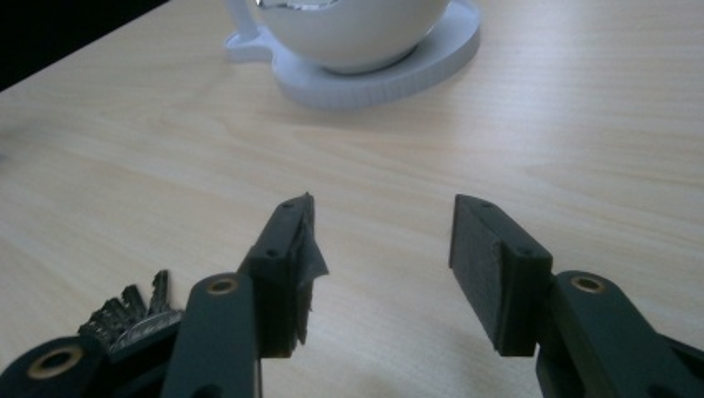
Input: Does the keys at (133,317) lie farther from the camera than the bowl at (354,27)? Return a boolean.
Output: False
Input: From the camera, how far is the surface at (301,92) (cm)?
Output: 27.4 cm.
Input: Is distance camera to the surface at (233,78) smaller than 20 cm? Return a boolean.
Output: False
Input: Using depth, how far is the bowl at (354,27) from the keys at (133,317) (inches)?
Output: 7.6 in.
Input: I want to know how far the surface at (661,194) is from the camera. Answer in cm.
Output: 15.2 cm.
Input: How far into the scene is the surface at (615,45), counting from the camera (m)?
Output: 0.228 m.
